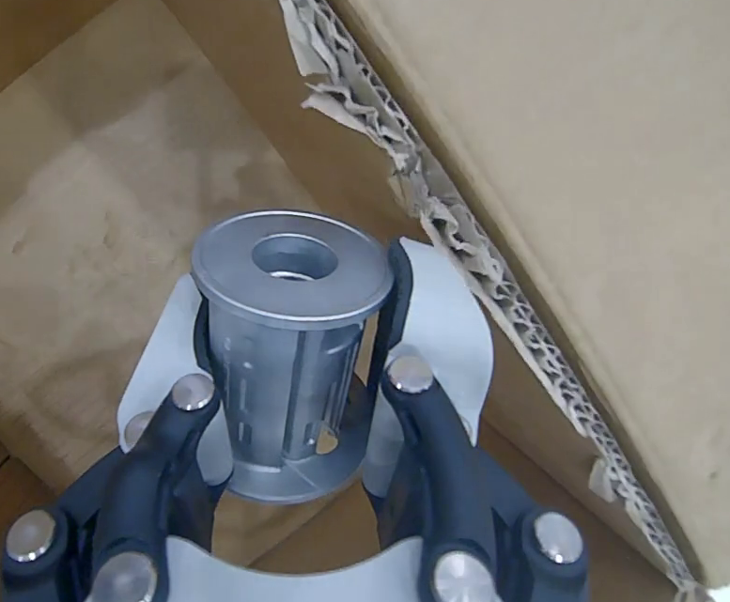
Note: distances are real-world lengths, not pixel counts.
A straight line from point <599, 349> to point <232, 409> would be 0.09 m long.
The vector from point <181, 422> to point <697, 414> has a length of 0.12 m.
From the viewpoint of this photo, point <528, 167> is 0.10 m away.
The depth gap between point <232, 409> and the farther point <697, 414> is 0.02 m.
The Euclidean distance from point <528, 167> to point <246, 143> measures 0.17 m.
